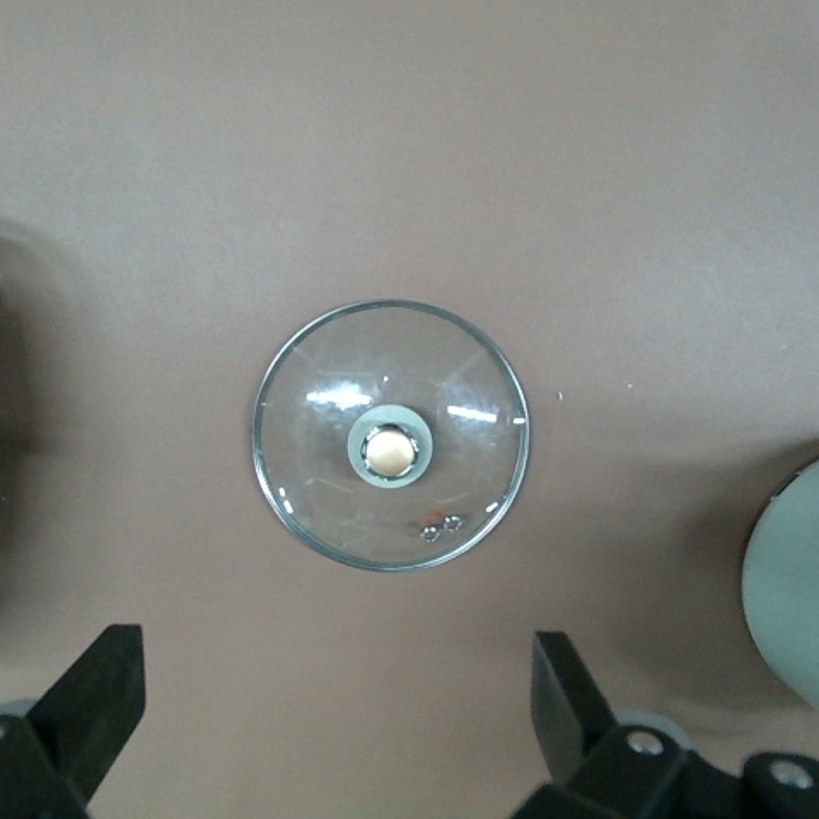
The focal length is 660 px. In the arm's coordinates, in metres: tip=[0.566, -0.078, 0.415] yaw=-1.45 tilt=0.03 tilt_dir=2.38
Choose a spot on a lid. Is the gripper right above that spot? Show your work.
Lid: pixel (393, 425)
Where the gripper would land: (379, 447)
Error right in the image ~ 0.012 m
Error up in the image ~ 0.016 m
Image right, in the arm's axes = (cos(yaw), sin(yaw)) = (cos(-1.45), sin(-1.45)) = (0.121, -0.993)
Image up, in the arm's axes = (-sin(yaw), cos(yaw)) = (0.993, 0.121)
Move = error right * image right + error up * image up = 0.012 * (0.121, -0.993) + 0.016 * (0.993, 0.121) = (0.017, -0.010) m
New position = tip + move = (0.566, -0.078) + (0.017, -0.010) = (0.583, -0.088) m
Length of the move = sqrt(0.017**2 + (-0.010)**2) = 0.01972 m
Lined up (within 0.02 m)? 0.01972 < 0.02, so yes
